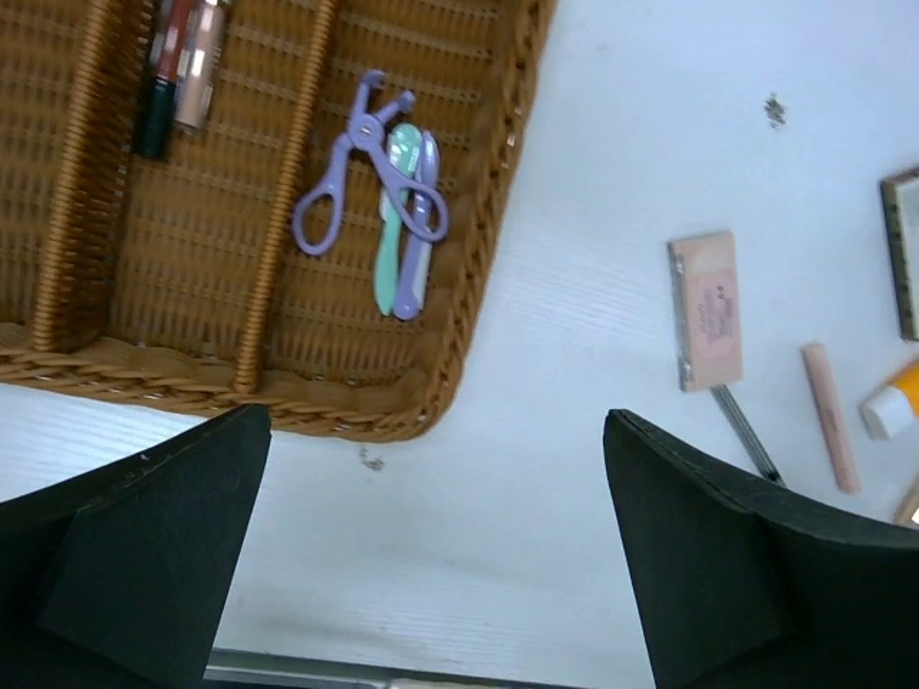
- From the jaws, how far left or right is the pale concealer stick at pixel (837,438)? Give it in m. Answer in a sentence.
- The lateral move that lines the hand up with the pale concealer stick at pixel (837,438) is 0.30 m right.
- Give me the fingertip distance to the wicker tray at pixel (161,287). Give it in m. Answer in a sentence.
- The distance separating the wicker tray at pixel (161,287) from the fingertips is 0.22 m.
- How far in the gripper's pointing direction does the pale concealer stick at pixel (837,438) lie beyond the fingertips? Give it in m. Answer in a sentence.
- Looking down the gripper's axis, the fingertips are behind the pale concealer stick at pixel (837,438) by 0.14 m.
